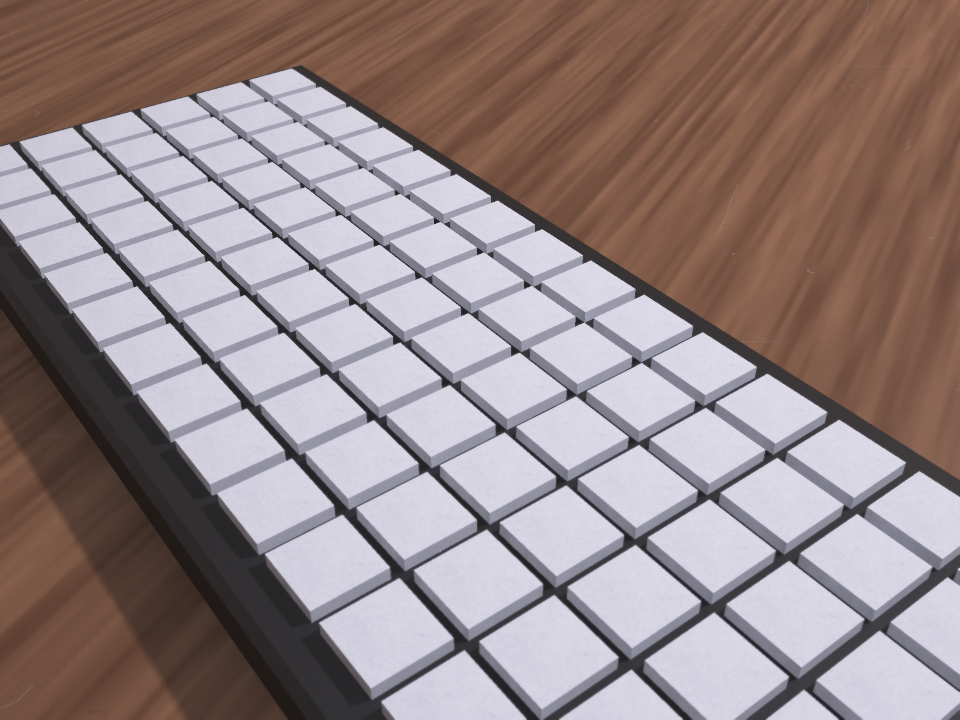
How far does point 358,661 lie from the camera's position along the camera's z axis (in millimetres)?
172

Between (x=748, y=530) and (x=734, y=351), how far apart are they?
5.9cm

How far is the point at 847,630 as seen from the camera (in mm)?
177

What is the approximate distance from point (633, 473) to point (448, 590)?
4.5 centimetres

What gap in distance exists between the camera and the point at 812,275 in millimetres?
293

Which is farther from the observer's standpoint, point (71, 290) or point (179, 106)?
point (179, 106)

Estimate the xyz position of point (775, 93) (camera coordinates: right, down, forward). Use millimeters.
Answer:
(107, -97, 388)

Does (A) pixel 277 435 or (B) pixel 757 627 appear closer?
(B) pixel 757 627

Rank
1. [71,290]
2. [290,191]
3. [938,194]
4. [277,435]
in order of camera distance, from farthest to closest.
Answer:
[938,194]
[290,191]
[71,290]
[277,435]

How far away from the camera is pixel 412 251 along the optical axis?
270 mm

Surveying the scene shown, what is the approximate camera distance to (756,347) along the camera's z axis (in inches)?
10.50

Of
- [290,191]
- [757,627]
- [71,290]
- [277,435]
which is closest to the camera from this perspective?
[757,627]

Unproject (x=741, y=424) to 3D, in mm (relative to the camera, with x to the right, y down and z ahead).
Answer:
(54, 13, 219)

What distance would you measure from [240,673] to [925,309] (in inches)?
7.68

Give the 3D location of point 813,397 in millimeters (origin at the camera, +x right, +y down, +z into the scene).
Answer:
(71, 8, 229)

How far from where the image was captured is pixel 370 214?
285 millimetres

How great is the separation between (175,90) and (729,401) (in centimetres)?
25.7

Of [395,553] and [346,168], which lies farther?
[346,168]

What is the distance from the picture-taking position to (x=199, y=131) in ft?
1.066

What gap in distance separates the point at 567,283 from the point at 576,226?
0.193 feet

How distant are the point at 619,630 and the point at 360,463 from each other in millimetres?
61

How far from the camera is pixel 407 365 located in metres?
0.233

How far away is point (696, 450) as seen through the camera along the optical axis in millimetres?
212
